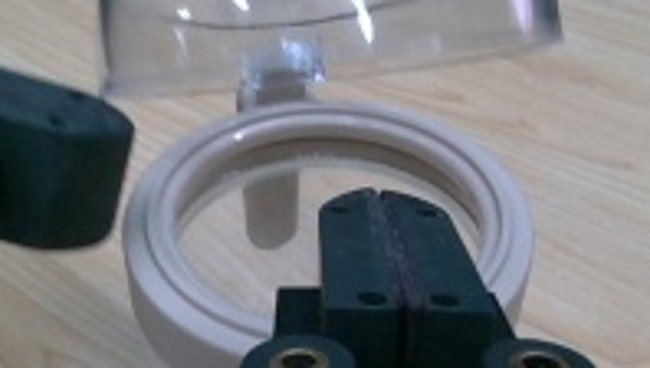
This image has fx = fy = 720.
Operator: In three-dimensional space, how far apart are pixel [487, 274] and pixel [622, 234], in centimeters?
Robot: I get 18.4 centimeters.
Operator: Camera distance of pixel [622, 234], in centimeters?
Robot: Roughly 27.4 centimeters from the viewpoint.
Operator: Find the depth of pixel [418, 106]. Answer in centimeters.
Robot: That's 34.4 centimeters.
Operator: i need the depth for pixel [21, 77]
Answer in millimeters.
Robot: The camera is 117 millimeters from pixel [21, 77].
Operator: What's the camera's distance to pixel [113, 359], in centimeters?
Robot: Estimated at 22.2 centimeters.
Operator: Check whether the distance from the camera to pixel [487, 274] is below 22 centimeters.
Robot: yes
